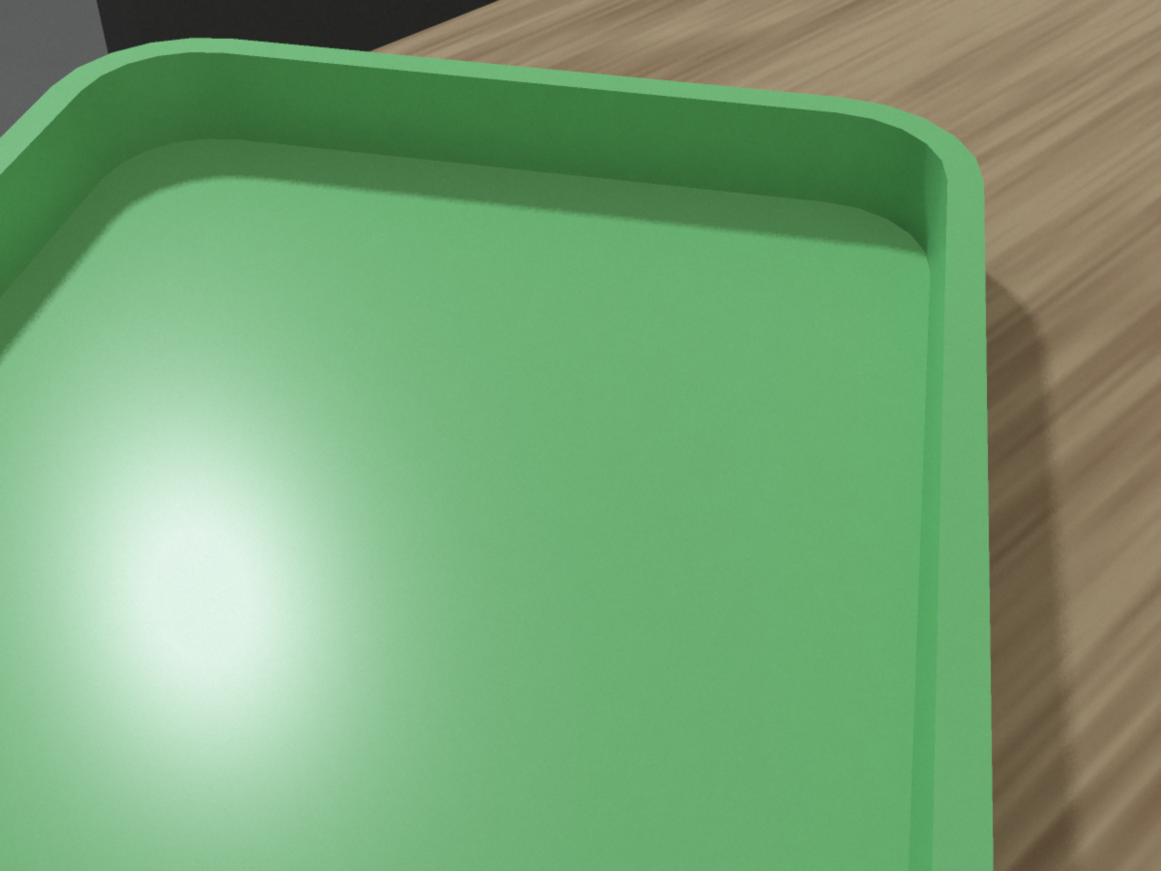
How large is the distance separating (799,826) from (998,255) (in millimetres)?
174

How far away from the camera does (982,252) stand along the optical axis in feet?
0.994

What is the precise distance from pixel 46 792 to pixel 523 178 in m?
0.197

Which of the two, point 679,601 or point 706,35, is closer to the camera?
point 679,601

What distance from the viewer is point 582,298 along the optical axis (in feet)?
1.089

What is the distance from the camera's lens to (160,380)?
0.309 meters

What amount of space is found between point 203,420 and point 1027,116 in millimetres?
237

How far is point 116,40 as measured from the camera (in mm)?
1832

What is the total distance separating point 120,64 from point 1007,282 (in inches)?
8.65

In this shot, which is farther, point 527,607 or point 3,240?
point 3,240

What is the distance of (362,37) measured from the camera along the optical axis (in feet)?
6.634

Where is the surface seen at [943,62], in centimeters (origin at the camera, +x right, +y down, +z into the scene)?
(10.4, -10.7, 42.7)

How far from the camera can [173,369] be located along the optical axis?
31.2cm

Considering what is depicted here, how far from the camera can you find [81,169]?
0.359 metres

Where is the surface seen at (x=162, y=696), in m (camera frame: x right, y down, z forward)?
(-0.069, 0.043, 0.245)

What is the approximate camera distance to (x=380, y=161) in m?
0.377

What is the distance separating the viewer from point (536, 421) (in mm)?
299

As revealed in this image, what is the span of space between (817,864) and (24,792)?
0.122m

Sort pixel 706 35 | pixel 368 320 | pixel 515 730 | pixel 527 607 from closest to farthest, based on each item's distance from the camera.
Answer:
1. pixel 515 730
2. pixel 527 607
3. pixel 368 320
4. pixel 706 35

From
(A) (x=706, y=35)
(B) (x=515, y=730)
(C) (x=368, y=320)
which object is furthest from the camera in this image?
(A) (x=706, y=35)

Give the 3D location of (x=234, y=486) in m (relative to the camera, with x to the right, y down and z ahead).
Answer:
(-0.066, 0.010, 0.284)

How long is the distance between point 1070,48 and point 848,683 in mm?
261

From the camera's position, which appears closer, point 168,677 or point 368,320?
point 168,677
